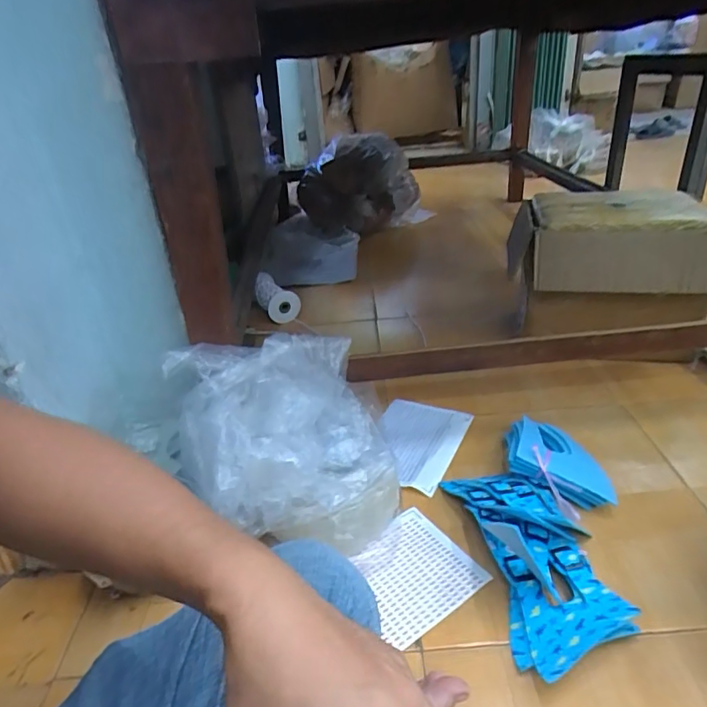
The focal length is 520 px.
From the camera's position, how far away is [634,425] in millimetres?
856

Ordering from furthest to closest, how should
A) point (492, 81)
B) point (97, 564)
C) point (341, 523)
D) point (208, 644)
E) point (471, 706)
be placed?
1. point (492, 81)
2. point (341, 523)
3. point (471, 706)
4. point (208, 644)
5. point (97, 564)

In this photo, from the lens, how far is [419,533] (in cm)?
68.6

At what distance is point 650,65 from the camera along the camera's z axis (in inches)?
48.35

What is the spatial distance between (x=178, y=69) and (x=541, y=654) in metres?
0.730

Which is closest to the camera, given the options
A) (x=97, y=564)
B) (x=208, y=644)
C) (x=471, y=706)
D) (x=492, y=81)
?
(x=97, y=564)

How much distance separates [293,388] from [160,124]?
339 millimetres

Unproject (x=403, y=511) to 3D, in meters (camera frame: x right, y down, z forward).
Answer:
(0.069, 0.220, 0.717)

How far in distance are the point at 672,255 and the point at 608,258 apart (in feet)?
0.324

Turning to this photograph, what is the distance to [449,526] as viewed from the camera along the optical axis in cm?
70.6

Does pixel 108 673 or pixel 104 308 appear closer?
pixel 108 673

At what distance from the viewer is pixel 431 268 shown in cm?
150.4

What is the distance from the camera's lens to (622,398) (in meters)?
0.907

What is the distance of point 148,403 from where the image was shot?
0.648 meters

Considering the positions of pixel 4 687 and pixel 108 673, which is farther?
pixel 4 687

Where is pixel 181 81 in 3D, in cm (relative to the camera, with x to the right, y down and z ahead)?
(-18.7, -29.5, 55.9)

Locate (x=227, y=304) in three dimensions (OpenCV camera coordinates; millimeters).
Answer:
(-165, -64, 679)

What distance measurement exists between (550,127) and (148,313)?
2065mm

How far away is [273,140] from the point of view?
1.911m

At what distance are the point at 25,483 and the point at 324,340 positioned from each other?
1.359 ft

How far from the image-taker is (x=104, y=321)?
69.3 cm

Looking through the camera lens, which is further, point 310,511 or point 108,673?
point 310,511

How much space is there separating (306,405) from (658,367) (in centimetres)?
71.7
